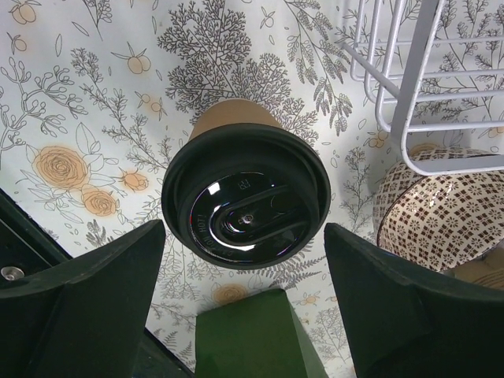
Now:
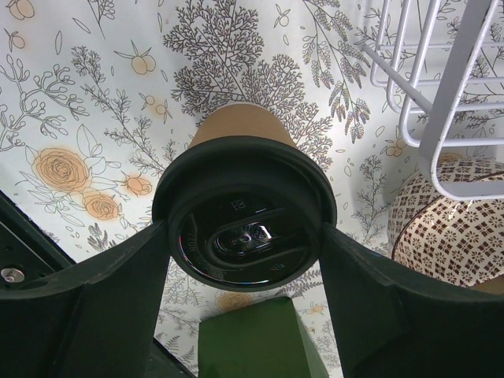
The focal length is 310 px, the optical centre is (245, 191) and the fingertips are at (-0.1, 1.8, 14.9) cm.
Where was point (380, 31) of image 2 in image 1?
[357, 30]
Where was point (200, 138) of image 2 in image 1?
[202, 129]
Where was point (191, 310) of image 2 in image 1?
[188, 305]
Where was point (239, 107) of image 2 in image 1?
[231, 102]
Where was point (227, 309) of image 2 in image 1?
[223, 303]
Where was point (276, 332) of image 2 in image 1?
[271, 322]
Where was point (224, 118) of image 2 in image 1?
[219, 111]
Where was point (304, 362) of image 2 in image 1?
[298, 353]
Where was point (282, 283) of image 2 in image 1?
[284, 259]
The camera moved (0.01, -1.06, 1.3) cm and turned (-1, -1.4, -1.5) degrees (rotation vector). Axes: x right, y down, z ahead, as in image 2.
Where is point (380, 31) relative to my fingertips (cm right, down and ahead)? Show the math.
Same point in image 1: (357, 30)
Lens distortion: small
Corrected for the turn = (357, 30) rotated by (1, 1.4, 1.5) degrees = (371, 25)
Shift in x = 371 − 380 = -9 px, too small to triangulate
Estimated depth ≈ 18.1 cm
Right of the camera ≈ 8.0 cm
Down from the camera ≈ -9.5 cm
Offset = (right, down, depth) − fingertips = (8.0, -9.5, 18.1) − (-0.1, 1.8, 14.9) = (8.1, -11.3, 3.2) cm
Between the fingers? no
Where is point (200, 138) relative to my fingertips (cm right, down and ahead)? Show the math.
Same point in image 1: (202, 129)
Lens distortion: small
Corrected for the turn = (202, 129) rotated by (1, 1.4, 1.5) degrees = (211, 123)
Shift in y = 123 − 138 = -15 px
Pixels from centre = 123 − 191 = -68 px
Depth = (focal length × move down − pixels from centre × move ahead) / shift = (310 × (-1.06) − (-68) × 1.3) / (-15) = (-328.6 − (-88.4)) / (-15) = -240.2 / (-15) = 16.0 cm
Right of the camera = (x − centre x) × depth / focal length = (200 − 245) × 16.0 / 310 = -2.3 cm
Down from the camera = (y − centre y) × depth / focal length = (138 − 191) × 16.0 / 310 = -2.7 cm
Offset = (right, down, depth) − fingertips = (-2.3, -2.7, 16.0) − (-0.1, 1.8, 14.9) = (-2.2, -4.5, 1.1) cm
Between the fingers? no
